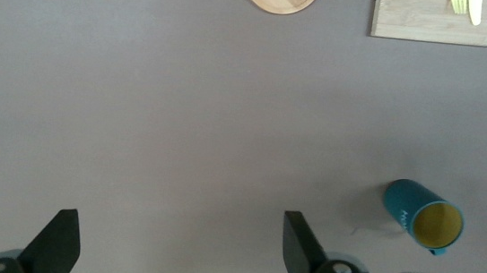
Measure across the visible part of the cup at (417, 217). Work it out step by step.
Actual size: about 7.4 cm
Edge pixels: (408, 232), (435, 194)
Size in the image = sqrt((435 - 408)^2 + (232 - 194)^2) = 47 px
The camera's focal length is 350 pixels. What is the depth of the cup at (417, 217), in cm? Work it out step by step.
Depth = focal length * actual size / size in the image = 350 * 7.4 / 47 = 55.1 cm
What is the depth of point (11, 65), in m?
0.62
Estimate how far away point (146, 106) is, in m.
0.62
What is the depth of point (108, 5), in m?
0.60
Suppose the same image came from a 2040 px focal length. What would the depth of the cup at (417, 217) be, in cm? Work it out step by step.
Depth = focal length * actual size / size in the image = 2040 * 7.4 / 47 = 321.2 cm
